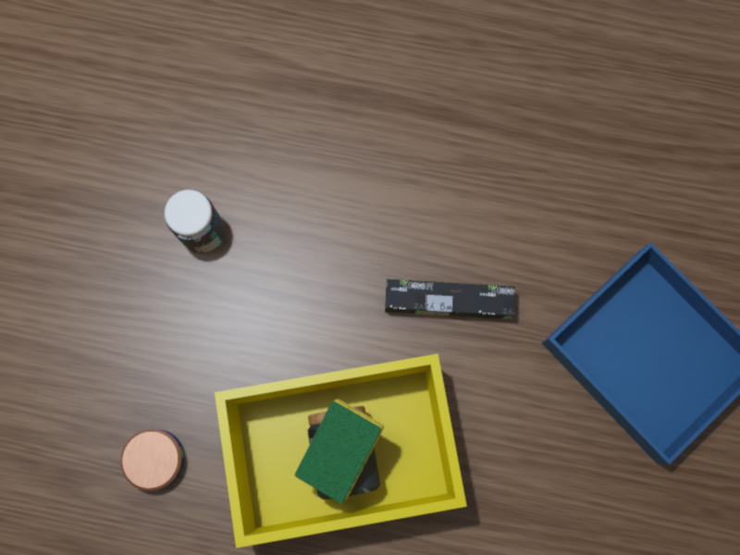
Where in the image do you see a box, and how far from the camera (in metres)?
(450, 299), 1.253 metres

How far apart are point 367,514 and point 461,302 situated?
0.330 m

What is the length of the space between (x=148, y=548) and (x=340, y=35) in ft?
2.700

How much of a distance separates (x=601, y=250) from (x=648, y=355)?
0.170 m

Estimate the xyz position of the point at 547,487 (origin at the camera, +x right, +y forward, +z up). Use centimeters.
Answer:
(25.3, 124.3, -30.0)

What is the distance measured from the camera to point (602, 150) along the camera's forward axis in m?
1.339

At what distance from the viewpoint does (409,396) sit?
1.264m

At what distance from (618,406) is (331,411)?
0.405 m

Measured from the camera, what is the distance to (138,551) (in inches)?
48.16

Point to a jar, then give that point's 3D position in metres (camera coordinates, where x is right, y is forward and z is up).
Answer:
(194,221), at (-0.241, 1.194, 0.077)

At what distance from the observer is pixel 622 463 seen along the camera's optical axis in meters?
1.250

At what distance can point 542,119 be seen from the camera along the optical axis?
4.423ft

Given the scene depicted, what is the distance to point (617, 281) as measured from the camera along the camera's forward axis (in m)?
1.297

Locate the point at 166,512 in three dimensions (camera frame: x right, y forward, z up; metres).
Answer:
(-0.290, 1.234, -0.334)

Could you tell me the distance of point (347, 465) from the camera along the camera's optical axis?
3.689ft

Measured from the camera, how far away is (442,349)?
1.280m

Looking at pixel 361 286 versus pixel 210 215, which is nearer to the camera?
pixel 210 215

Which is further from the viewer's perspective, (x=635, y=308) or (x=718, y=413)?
(x=635, y=308)

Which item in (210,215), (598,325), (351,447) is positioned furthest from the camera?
(598,325)
